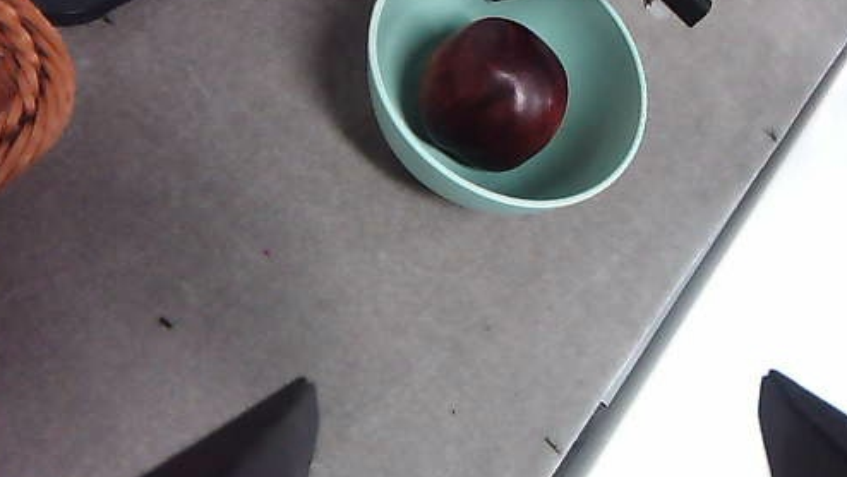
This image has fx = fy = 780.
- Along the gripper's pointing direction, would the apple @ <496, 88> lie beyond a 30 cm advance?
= No
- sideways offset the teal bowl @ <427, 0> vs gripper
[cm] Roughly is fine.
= 5 to the left
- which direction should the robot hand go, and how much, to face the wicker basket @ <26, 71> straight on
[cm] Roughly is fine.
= 15 to the left, then 3 up
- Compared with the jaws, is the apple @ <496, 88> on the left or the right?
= left
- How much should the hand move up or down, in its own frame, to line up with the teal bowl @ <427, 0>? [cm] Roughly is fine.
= 4 up
